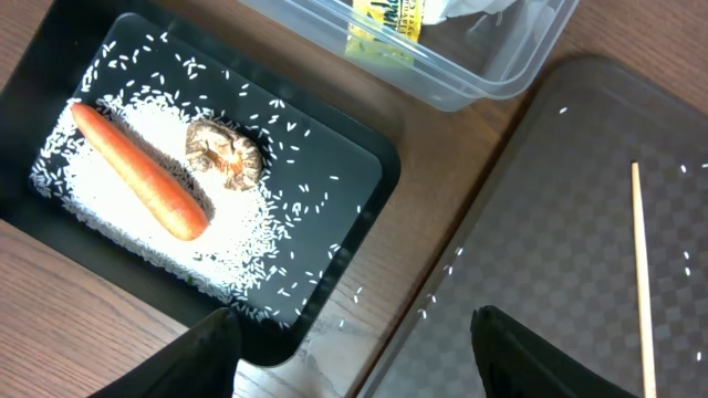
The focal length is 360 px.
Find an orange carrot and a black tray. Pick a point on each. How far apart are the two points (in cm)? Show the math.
Orange carrot: at (173, 206), depth ≈ 26.2 cm
Black tray: at (74, 29), depth ≈ 26.8 cm
Offset across the image ≈ 15.5 cm
Depth offset = 26.8 − 26.2 = 0.6 cm
Distance = √(offset across the image² + depth offset²) = √(15.5² + 0.6²) = 15.5 cm
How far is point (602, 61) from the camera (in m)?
0.29
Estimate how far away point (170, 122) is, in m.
0.29
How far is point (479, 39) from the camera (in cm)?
29.0
